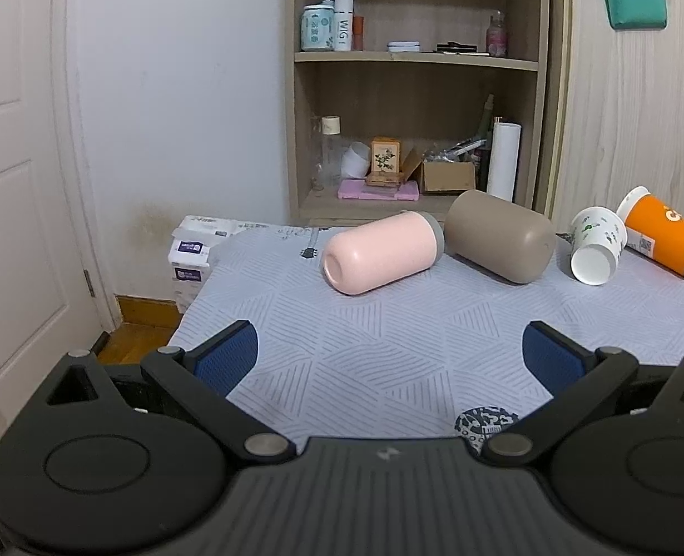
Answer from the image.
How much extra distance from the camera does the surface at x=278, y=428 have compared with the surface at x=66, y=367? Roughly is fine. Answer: roughly 0.17 m
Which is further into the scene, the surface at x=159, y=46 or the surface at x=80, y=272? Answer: the surface at x=80, y=272
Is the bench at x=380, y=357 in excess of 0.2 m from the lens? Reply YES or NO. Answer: YES
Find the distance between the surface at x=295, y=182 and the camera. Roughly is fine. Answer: roughly 0.81 m
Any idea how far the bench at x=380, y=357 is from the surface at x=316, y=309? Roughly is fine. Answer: roughly 0.08 m
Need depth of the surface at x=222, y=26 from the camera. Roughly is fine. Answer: roughly 0.96 m
